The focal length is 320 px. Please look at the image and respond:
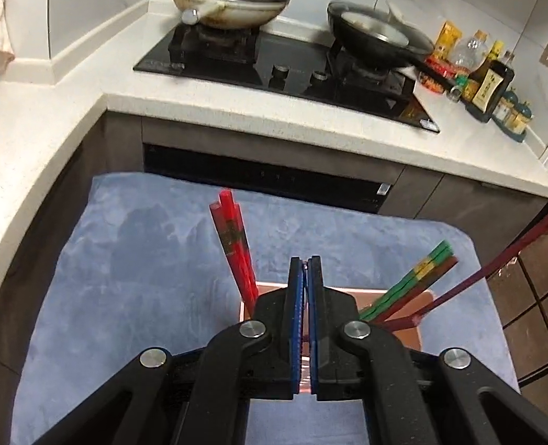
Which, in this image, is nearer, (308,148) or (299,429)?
(299,429)

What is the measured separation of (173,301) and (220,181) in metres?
0.399

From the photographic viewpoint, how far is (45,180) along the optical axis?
0.397 meters

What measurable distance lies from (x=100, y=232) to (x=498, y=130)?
1.181 m

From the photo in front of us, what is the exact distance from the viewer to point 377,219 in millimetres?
553

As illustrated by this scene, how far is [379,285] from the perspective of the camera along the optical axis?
462 millimetres

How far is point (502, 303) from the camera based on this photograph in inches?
57.18

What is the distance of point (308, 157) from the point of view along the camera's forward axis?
671 millimetres

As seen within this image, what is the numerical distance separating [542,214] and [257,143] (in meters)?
1.021

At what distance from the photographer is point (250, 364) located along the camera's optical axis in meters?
0.076

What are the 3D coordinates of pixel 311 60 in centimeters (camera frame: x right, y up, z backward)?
(10.1, 46.4, -83.7)

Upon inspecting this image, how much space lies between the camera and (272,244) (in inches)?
18.63

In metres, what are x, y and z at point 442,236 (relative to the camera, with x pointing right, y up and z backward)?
(0.319, -0.034, -0.557)

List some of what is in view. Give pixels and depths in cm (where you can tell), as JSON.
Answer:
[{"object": "blue-grey mat", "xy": [137, 261], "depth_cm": 40.6}, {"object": "black wok", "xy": [378, 33]}, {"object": "white L-shaped counter", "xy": [17, 135]}]

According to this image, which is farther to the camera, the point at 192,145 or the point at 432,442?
the point at 192,145

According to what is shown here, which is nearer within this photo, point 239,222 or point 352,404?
point 239,222

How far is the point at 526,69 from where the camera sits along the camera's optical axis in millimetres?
867

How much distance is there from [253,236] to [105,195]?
0.795 feet
